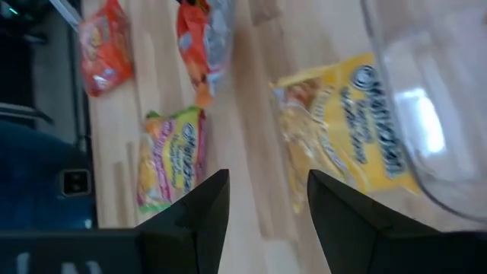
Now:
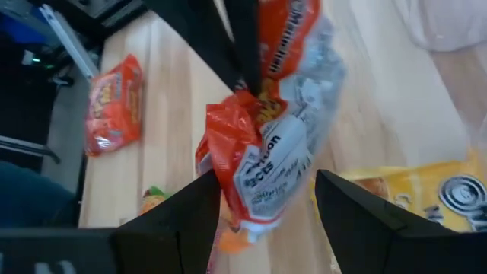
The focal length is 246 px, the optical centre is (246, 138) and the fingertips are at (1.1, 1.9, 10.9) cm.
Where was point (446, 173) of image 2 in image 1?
[355, 64]
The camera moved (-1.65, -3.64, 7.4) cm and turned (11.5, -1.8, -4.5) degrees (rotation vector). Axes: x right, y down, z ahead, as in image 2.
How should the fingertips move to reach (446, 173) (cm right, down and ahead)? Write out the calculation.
Same point in image 1: (355, 64)
Lens distortion: small
With the camera's turn undone = (355, 64) rotated by (-11.5, 1.8, 4.5) degrees = (364, 123)
Parallax in x = 364 − 446 = -82 px
Pixels from centre = 364 − 246 = 118 px
Depth = (focal length × move right − pixels from centre × move ahead) / parallax = (246 × (-1.65) − 118 × 7.4) / (-82) = (-405.9 − 873.2) / (-82) = -1279.1 / (-82) = 15.6 cm
Right of the camera = (x − centre x) × depth / focal length = (446 − 246) × 15.6 / 246 = 12.7 cm
Down from the camera = (y − centre y) × depth / focal length = (173 − 138) × 15.6 / 246 = 2.2 cm
Offset = (right, down, depth) − fingertips = (12.7, 2.2, 15.6) − (1.1, 1.9, 10.9) = (11.6, 0.3, 4.7) cm
Between the fingers? no
